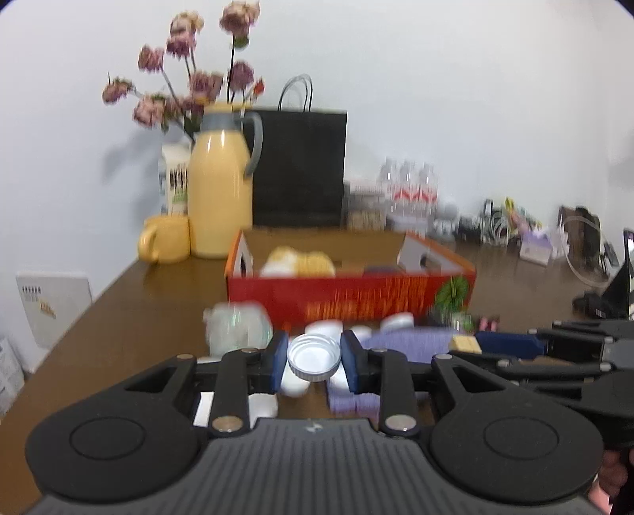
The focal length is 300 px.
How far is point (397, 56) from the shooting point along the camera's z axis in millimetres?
710

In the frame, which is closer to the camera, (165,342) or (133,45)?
(165,342)

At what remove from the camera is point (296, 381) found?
0.800 feet

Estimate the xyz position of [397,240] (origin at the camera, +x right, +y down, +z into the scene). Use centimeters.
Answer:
(16.4, -4.9, 57.3)

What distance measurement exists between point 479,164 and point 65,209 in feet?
4.593

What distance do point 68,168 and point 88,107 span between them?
0.664ft

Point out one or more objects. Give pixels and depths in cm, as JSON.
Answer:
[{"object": "round white lid", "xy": [314, 357], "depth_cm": 12.9}]

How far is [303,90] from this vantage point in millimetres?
719

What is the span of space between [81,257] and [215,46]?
78.1 centimetres

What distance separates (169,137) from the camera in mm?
704

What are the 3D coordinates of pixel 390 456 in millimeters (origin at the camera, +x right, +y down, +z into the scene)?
(15, 38, 48)

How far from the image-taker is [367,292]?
1.115 ft

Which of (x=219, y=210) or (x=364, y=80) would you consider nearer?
(x=219, y=210)

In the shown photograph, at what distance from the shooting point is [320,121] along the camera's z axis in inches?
25.86

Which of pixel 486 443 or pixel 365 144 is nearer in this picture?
pixel 486 443

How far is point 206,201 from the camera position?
1.770 ft

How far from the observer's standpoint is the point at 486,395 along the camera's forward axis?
64 mm

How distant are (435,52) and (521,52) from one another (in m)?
0.460
